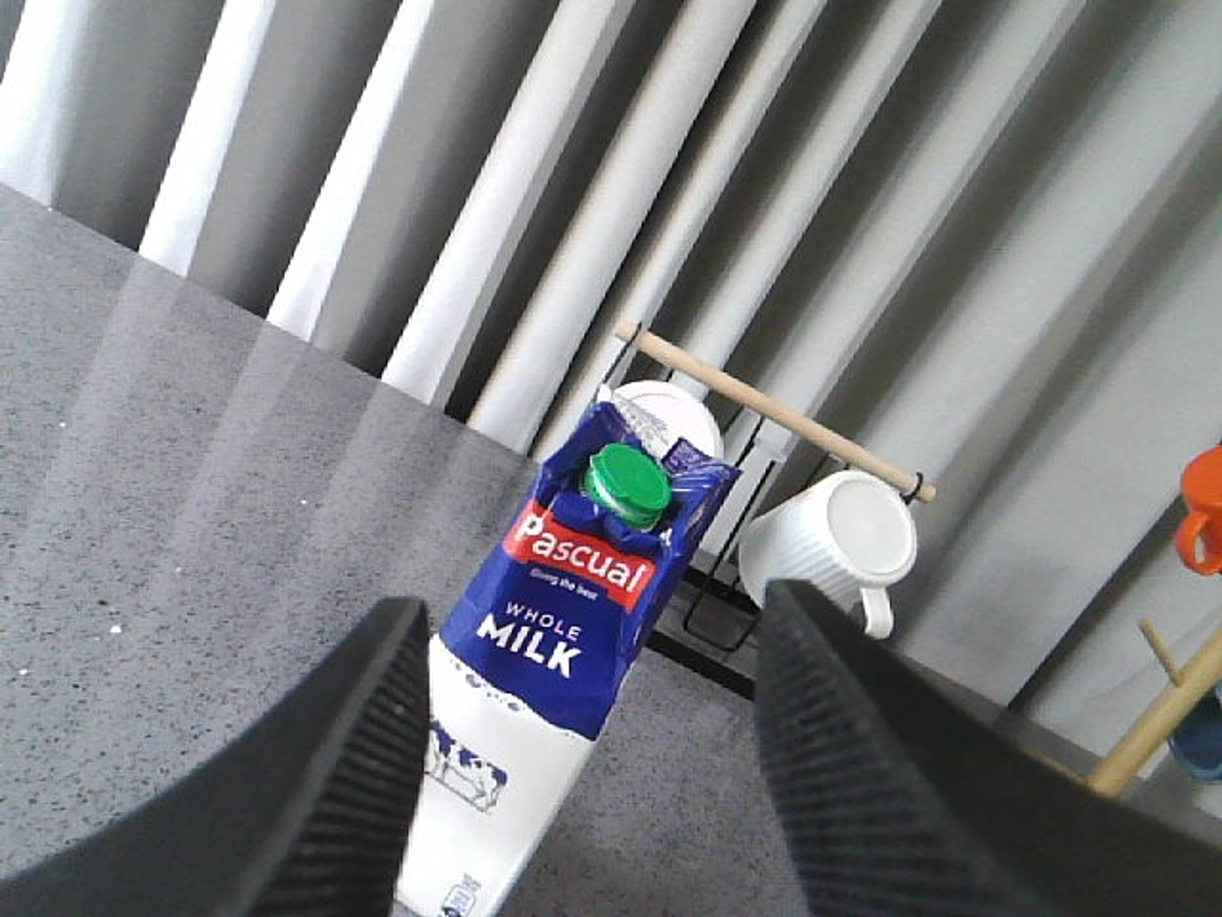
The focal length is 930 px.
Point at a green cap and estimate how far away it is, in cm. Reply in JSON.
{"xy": [625, 478], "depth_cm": 32.3}
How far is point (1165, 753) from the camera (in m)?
0.861
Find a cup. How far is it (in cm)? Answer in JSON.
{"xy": [842, 535], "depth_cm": 58.4}
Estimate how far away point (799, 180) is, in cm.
73.4
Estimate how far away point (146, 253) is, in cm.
80.0
